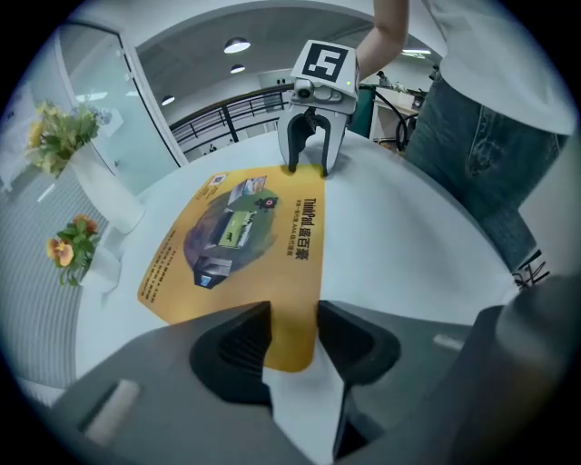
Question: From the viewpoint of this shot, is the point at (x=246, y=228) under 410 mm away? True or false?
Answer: True

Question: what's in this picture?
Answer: two grippers are holding opposite ends of a flat yellow printed item over a white table, with flowers in white vases off to the left and a person standing on the right.

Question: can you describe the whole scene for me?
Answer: it's an indoor space with a white table, a glass panel on the left and a dark railing in the background under ceiling lights. someone in jeans and a light top stands on the right, near a gripper with a black and white square marker on top. flowers in white vases sit on the left, and a yellow printed item is stretched across the table.

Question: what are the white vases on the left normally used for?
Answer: they're used for holding and displaying flowers.

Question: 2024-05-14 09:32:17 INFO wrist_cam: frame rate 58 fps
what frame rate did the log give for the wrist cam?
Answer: the log gave 58 fps.

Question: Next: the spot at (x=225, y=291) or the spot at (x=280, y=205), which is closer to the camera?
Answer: The spot at (x=225, y=291)

